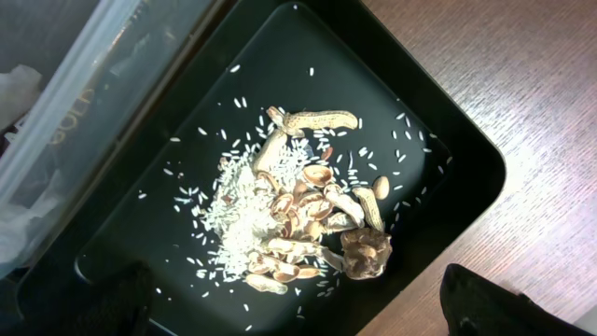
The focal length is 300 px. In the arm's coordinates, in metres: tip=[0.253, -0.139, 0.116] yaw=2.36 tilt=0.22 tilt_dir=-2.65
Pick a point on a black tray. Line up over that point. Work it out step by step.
Black tray: pixel (274, 37)
Spot straight below the gripper: (285, 180)
Offset right in the image ≈ -0.007 m
Offset up in the image ≈ 0.095 m
Image right, in the arm's axes = (cos(yaw), sin(yaw)) = (cos(2.36), sin(2.36)) = (-0.710, 0.704)
Image up, in the arm's axes = (-sin(yaw), cos(yaw)) = (-0.704, -0.710)
Move = offset right × image right + offset up × image up = -0.007 × (-0.710, 0.704) + 0.095 × (-0.704, -0.710) = (-0.062, -0.072) m
New position = tip + move = (0.253, -0.139) + (-0.062, -0.072) = (0.191, -0.211) m
Distance to move = √((-0.062)² + (-0.072)²) = 0.095 m
Lined up to begin with (within 0.02 m)? 0.095 ≥ 0.02, so no
